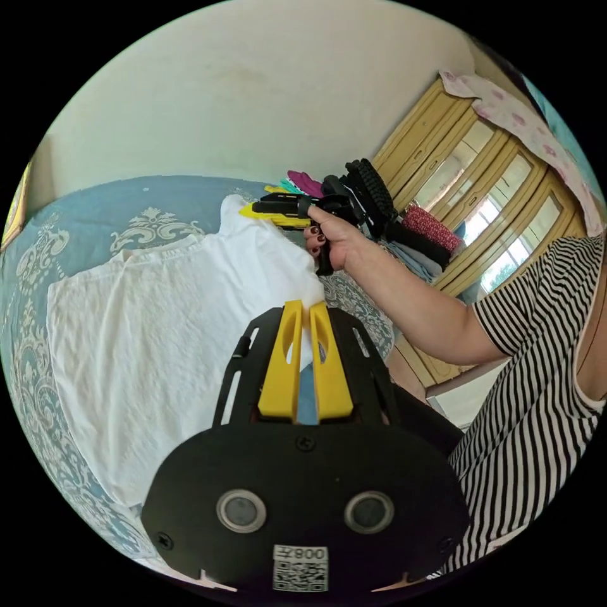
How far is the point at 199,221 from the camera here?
0.388 metres

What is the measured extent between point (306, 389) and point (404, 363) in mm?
1442

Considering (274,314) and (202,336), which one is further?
(202,336)

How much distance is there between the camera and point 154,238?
0.290 metres

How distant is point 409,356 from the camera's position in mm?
1384

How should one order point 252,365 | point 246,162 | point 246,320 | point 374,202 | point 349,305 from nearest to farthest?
point 252,365
point 246,320
point 349,305
point 246,162
point 374,202

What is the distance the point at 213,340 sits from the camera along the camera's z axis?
252mm

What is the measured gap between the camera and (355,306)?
1.649 ft

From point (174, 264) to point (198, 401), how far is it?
25.4cm

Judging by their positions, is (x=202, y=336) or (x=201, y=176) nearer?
(x=202, y=336)

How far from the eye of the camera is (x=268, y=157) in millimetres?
643

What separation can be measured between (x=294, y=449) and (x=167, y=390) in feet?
0.756

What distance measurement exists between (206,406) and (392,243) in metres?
1.067

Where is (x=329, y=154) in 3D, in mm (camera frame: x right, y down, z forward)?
(140, -909, 805)

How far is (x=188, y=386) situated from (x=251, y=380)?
198 mm

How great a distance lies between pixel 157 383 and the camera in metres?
0.174

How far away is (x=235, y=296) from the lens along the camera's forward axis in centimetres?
31.2

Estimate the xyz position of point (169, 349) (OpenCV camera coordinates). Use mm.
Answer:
(-195, 58, 207)

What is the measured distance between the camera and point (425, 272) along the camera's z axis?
2.655ft

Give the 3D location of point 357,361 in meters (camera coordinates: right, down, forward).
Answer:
(0.024, 0.025, 0.079)

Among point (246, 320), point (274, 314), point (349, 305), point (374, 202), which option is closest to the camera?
point (274, 314)

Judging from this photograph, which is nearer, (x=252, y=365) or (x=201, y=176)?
(x=252, y=365)

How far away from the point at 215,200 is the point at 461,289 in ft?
5.031
